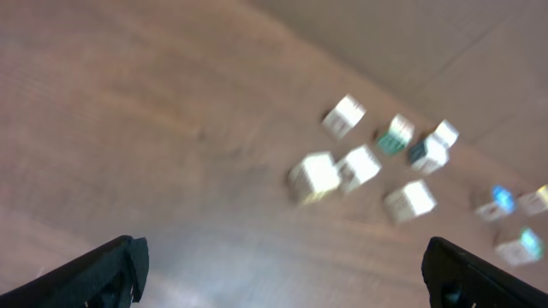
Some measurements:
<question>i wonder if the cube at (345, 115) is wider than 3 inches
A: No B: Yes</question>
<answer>A</answer>
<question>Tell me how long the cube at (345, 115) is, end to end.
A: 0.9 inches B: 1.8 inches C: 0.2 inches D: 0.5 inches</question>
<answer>B</answer>
